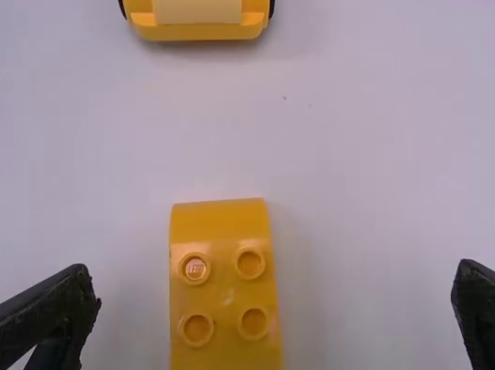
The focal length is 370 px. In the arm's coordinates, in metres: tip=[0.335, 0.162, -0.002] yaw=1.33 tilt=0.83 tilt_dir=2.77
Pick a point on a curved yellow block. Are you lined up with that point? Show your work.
Curved yellow block: pixel (221, 286)
Where the gripper would land if lowered vertically: (268, 284)
Error right in the image ≈ -0.013 m
Error up in the image ≈ 0.000 m
Image right, in the arm's axes = (cos(yaw), sin(yaw)) = (cos(1.33), sin(1.33)) = (0.238, 0.971)
Image up, in the arm's axes = (-sin(yaw), cos(yaw)) = (-0.971, 0.238)
Move = error right * image right + error up * image up = -0.013 * (0.238, 0.971) + 0.000 * (-0.971, 0.238) = (-0.003, -0.013) m
Goal = tip + move = (0.335, 0.162) + (-0.003, -0.013) = (0.332, 0.149) m
Length of the move = sqrt((-0.003)^2 + (-0.013)^2) = 0.013 m
Lined up (within 0.02 m)? 0.013 < 0.02, so yes
